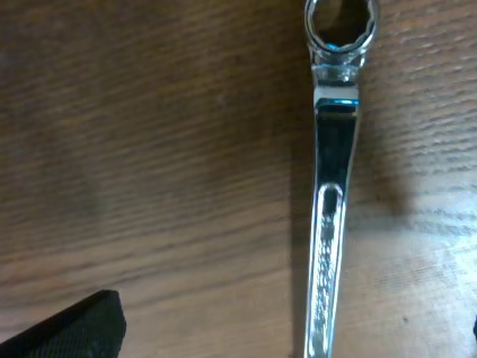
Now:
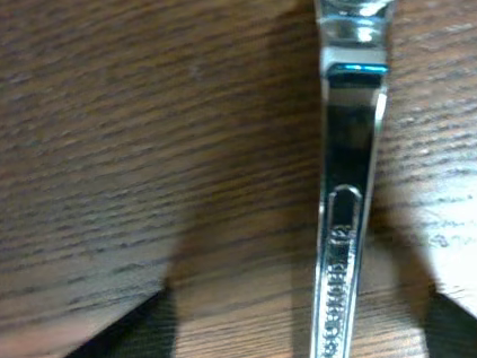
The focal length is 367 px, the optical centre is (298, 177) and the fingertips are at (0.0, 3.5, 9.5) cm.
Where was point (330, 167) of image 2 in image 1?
[321, 171]
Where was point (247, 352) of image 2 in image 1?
[258, 315]
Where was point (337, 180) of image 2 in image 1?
[326, 180]
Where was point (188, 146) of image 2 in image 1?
[214, 155]
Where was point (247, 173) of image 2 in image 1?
[259, 174]
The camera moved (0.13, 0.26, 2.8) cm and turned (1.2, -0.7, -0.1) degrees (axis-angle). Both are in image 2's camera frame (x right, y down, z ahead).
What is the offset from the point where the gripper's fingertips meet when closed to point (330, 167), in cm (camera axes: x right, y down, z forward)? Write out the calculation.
Match in image 1: (321, 171)
Lens distortion: small
Corrected for the turn = (321, 171) rotated by (-1.2, 0.7, 0.1) degrees = (326, 179)
Shift in y = 179 - 167 = 12 px
Pixels from centre = 179 - 177 = 2 px
Depth = (focal length * move down - pixels from centre * move ahead) / shift = (367 * 0.26 - 2 * 2.8) / 12 = (95.42 - 5.6) / 12 = 89.82 / 12 = 7.5 cm
Right of the camera = (x - centre x) * depth / focal length = (330 - 298) * 7.5 / 367 = 0.7 cm
Down from the camera = (y - centre y) * depth / focal length = (167 - 177) * 7.5 / 367 = -0.2 cm
From the fingertips = (right, down, depth) - fingertips = (0.7, -0.2, 7.5) - (0.0, 3.5, 9.5) = (0.7, -3.7, -2.0) cm
Between the fingers? no
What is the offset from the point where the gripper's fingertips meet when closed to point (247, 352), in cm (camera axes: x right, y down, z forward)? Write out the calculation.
Match in image 1: (258, 315)
Lens distortion: small
Corrected for the turn = (258, 315) rotated by (-1.2, 0.7, 0.1) degrees = (262, 324)
Shift in y = 324 - 352 = -28 px
Pixels from centre = 324 - 177 = 147 px
Depth = (focal length * move down - pixels from centre * move ahead) / shift = (367 * 0.26 - 147 * 2.8) / (-28) = (95.42 - 411.6) / (-28) = -316.18 / (-28) = 11.3 cm
Right of the camera = (x - centre x) * depth / focal length = (247 - 298) * 11.3 / 367 = -1.6 cm
Down from the camera = (y - centre y) * depth / focal length = (352 - 177) * 11.3 / 367 = 5.4 cm
From the fingertips = (right, down, depth) - fingertips = (-1.6, 5.4, 11.3) - (0.0, 3.5, 9.5) = (-1.6, 1.9, 1.8) cm
Between the fingers? no
